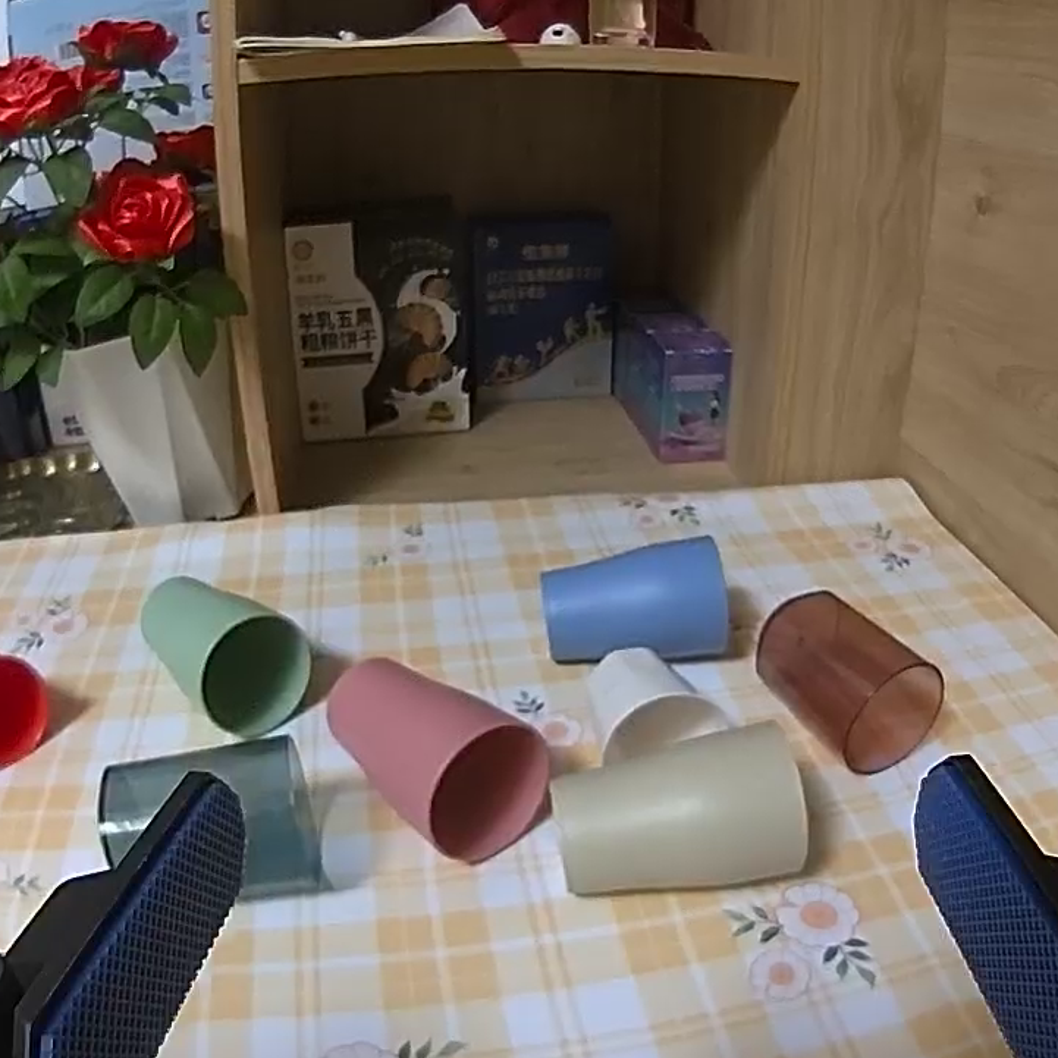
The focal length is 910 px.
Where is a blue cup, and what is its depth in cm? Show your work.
Position in the image: (656, 597)
Edge pixels: (545, 622), (725, 594)
Size in pixels = sqrt((725 - 545)**2 + (622 - 594)**2) = 182 px
Real size ~ 10.4 cm
Depth = focal length * real size / size in pixels = 910 * 10.4 / 182 = 52.0 cm
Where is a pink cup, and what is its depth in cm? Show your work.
Position in the image: (493, 790)
Edge pixels: (350, 670), (529, 828)
Size in pixels = sqrt((529 - 350)**2 + (828 - 670)**2) = 239 px
Real size ~ 11.8 cm
Depth = focal length * real size / size in pixels = 910 * 11.8 / 239 = 44.9 cm
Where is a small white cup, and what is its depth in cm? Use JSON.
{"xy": [647, 705], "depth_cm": 42.4}
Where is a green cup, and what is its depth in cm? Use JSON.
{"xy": [264, 691], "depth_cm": 49.6}
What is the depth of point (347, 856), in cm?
40.9
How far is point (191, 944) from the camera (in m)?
0.094
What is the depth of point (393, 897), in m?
0.388
